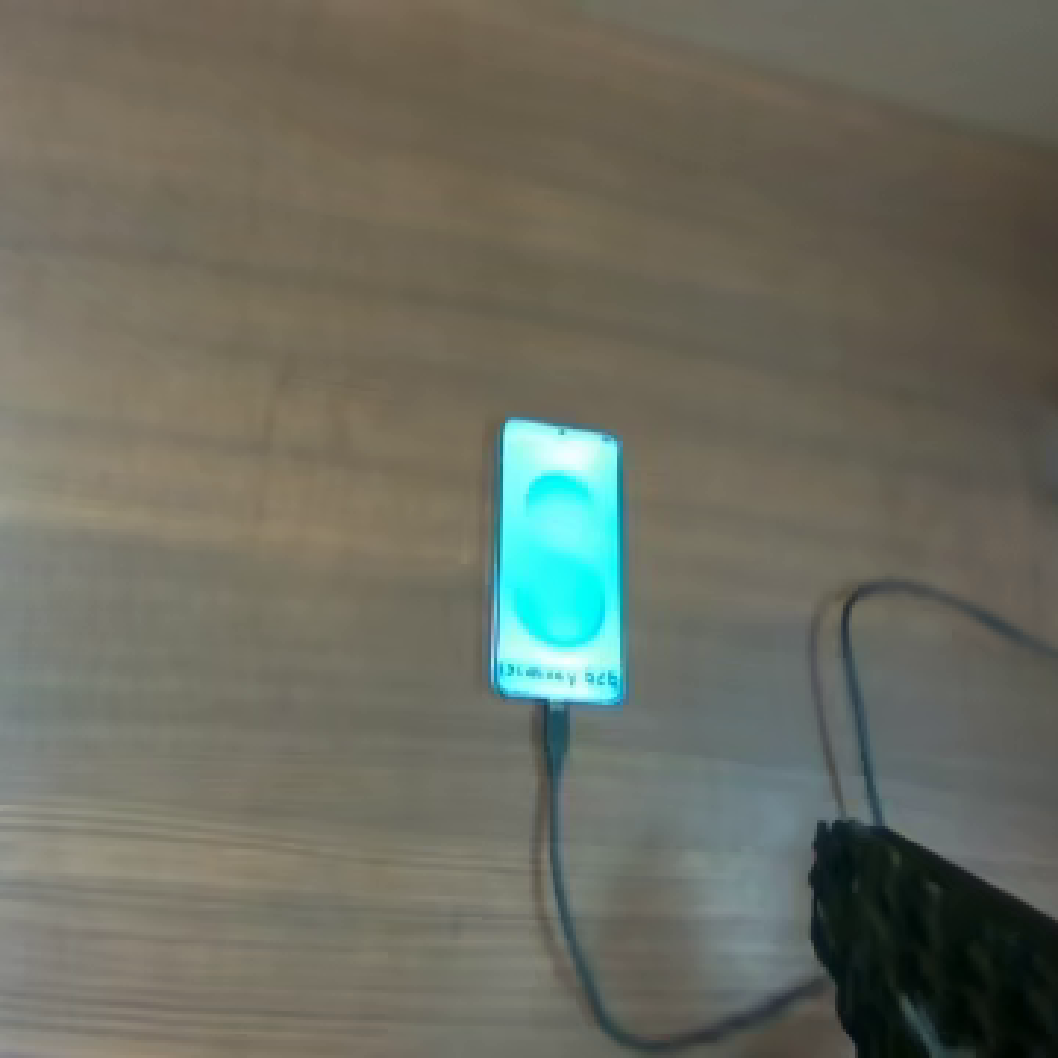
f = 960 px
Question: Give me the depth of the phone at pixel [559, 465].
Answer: 50.9 centimeters

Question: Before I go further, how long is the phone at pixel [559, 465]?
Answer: 14.6 centimeters

